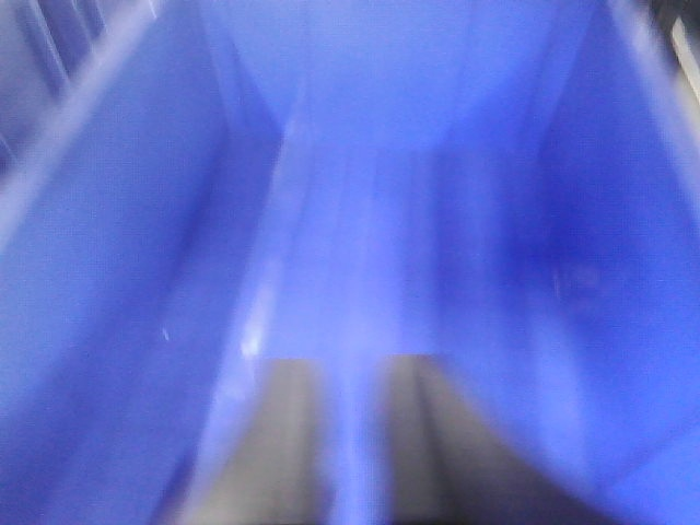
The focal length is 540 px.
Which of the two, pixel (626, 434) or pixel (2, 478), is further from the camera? pixel (626, 434)
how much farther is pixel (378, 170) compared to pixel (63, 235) approximately 9.2 inches
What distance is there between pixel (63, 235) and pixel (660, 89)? approximately 14.5 inches
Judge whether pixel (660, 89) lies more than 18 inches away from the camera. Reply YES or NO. NO
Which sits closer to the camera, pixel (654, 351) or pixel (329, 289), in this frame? pixel (654, 351)
